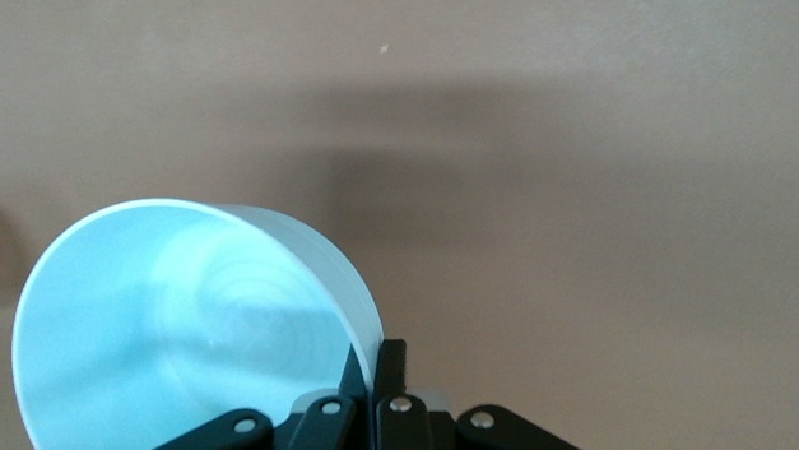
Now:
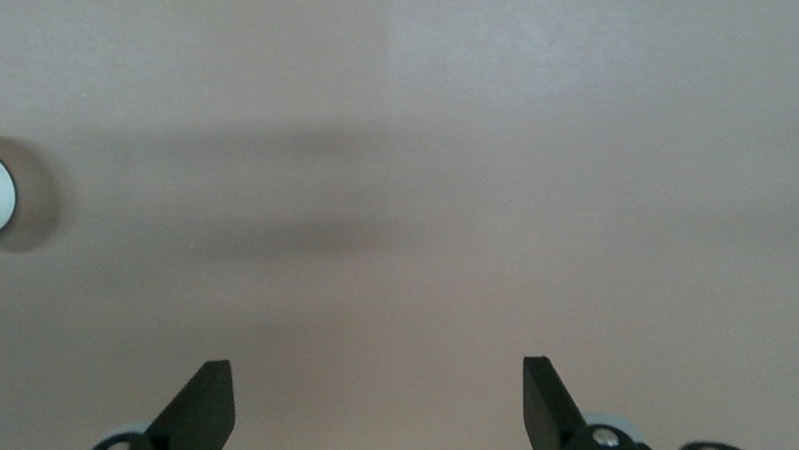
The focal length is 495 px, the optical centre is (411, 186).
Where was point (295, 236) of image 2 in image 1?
hidden
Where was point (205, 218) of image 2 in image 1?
hidden
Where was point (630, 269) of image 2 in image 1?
[633, 435]
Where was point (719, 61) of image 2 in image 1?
[783, 170]
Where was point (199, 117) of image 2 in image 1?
[133, 195]
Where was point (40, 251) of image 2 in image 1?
[1, 313]
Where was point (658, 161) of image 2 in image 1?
[679, 300]
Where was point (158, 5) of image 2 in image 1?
[91, 75]
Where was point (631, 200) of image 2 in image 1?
[637, 348]
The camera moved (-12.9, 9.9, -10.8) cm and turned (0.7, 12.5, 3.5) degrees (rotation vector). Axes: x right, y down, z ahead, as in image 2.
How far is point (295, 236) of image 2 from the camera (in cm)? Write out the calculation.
In image 1: hidden, so can't triangulate
Estimated depth ≈ 50.4 cm
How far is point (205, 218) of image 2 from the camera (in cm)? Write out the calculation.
In image 1: hidden, so can't triangulate
Estimated depth ≈ 50.2 cm
